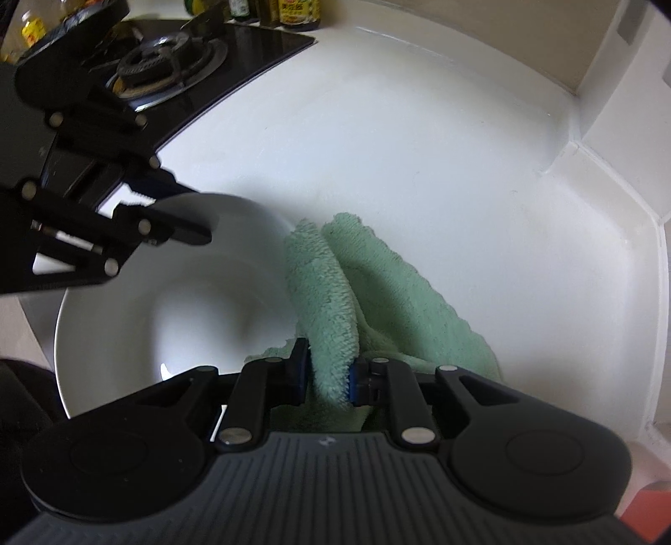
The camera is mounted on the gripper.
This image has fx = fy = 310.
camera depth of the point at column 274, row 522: 3.7 cm
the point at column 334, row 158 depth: 27.2 cm
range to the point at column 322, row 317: 12.1 cm
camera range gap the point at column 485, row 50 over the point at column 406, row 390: 21.3 cm
